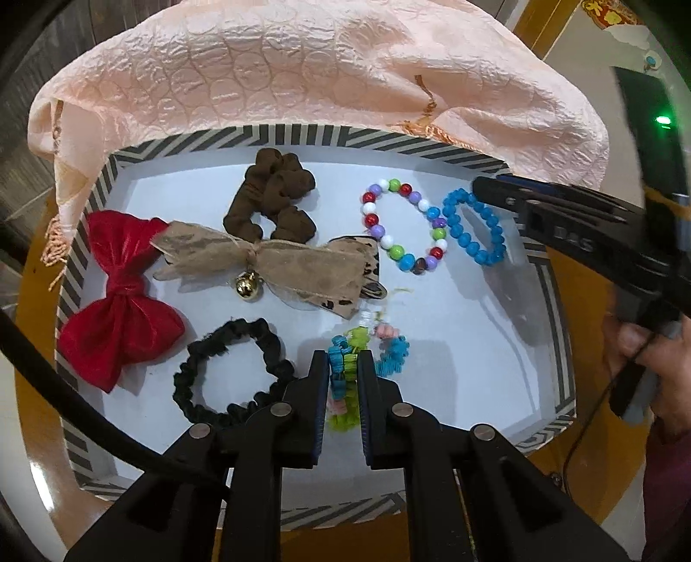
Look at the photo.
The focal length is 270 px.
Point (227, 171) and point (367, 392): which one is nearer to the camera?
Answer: point (367, 392)
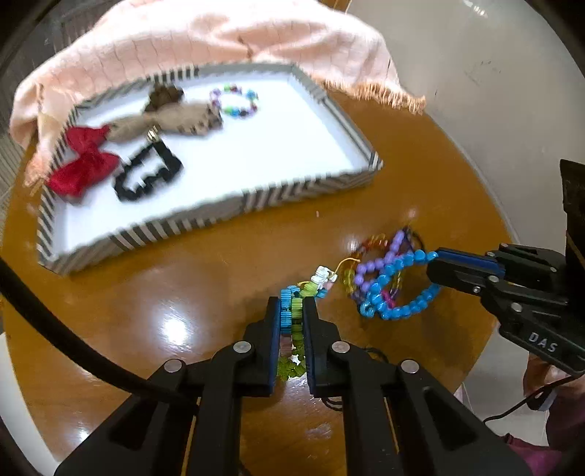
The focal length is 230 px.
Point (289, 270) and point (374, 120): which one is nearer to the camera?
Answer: point (289, 270)
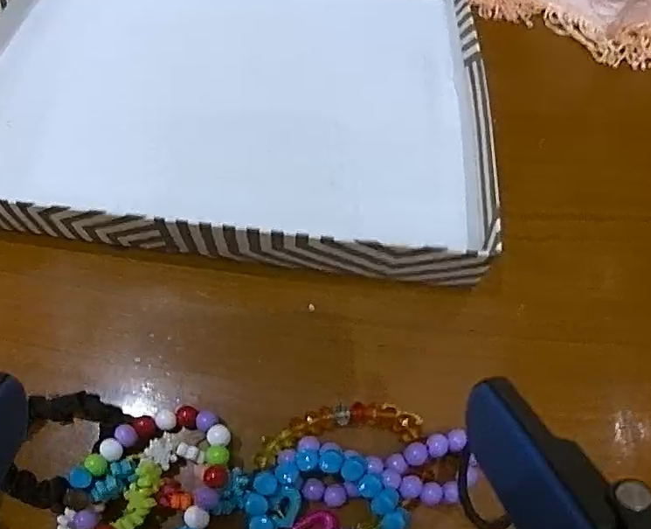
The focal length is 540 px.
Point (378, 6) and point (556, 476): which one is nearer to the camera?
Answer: point (556, 476)
